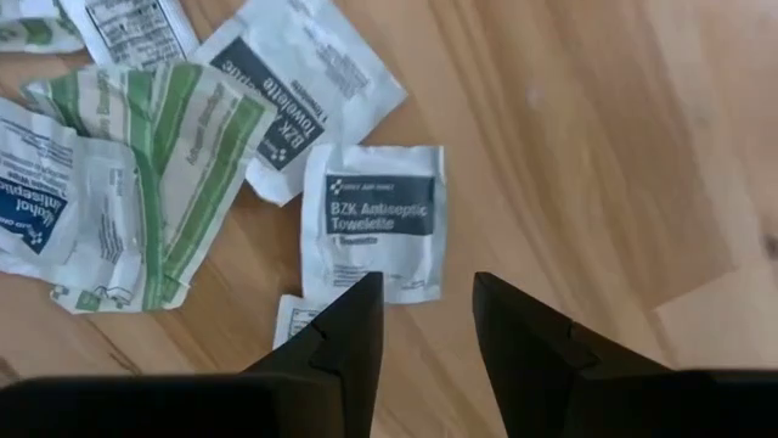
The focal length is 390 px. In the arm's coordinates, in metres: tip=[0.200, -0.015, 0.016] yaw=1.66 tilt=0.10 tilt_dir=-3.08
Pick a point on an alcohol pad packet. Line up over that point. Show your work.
Alcohol pad packet: pixel (373, 195)
Going straight down, the gripper lands at: (427, 250)
Gap right in the image: about -0.018 m
Gap up in the image: about 0.021 m
Image right, in the arm's axes = (cos(yaw), sin(yaw)) = (cos(1.66), sin(1.66)) = (-0.089, 0.996)
Image up, in the arm's axes = (-sin(yaw), cos(yaw)) = (-0.996, -0.089)
Move = gap right * image right + gap up * image up = -0.018 * (-0.089, 0.996) + 0.021 * (-0.996, -0.089) = (-0.019, -0.020) m
Goal = tip + move = (0.200, -0.015) + (-0.019, -0.020) = (0.181, -0.035) m
Length of the move = sqrt((-0.019)^2 + (-0.020)^2) = 0.028 m
Already lined up (within 0.02 m)? 0.028 >= 0.02, so no
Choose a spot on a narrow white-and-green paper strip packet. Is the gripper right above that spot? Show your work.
Narrow white-and-green paper strip packet: pixel (190, 117)
Going straight down, the gripper lands at: (427, 250)
Gap right in the image: about -0.073 m
Gap up in the image: about 0.046 m
Image right, in the arm's axes = (cos(yaw), sin(yaw)) = (cos(1.66), sin(1.66)) = (-0.089, 0.996)
Image up, in the arm's axes = (-sin(yaw), cos(yaw)) = (-0.996, -0.089)
Move = gap right * image right + gap up * image up = -0.073 * (-0.089, 0.996) + 0.046 * (-0.996, -0.089) = (-0.039, -0.077) m
Goal = tip + move = (0.200, -0.015) + (-0.039, -0.077) = (0.161, -0.092) m
Length of the move = sqrt((-0.039)^2 + (-0.077)^2) = 0.086 m
Lined up (within 0.02 m)? 0.086 >= 0.02, so no
